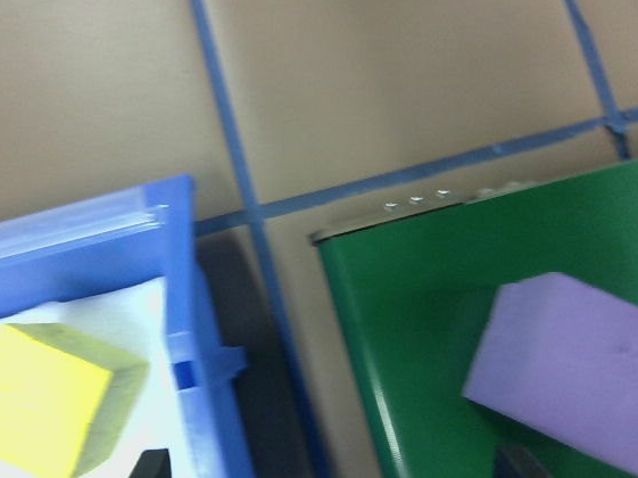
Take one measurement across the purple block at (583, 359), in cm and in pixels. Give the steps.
Real size ≈ 6.3 cm
Edges: (550, 436), (611, 295)
Apparent size = sqrt((611 - 550)^2 + (436 - 295)^2) = 154 px
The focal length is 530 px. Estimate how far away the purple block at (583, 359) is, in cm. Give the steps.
Depth = focal length * real size / apparent size = 530 * 6.3 / 154 = 21.7 cm
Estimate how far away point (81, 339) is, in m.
0.29
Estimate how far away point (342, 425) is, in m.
0.33
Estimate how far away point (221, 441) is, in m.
0.20
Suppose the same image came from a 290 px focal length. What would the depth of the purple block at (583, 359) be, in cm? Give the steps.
Depth = focal length * real size / apparent size = 290 * 6.3 / 154 = 11.9 cm
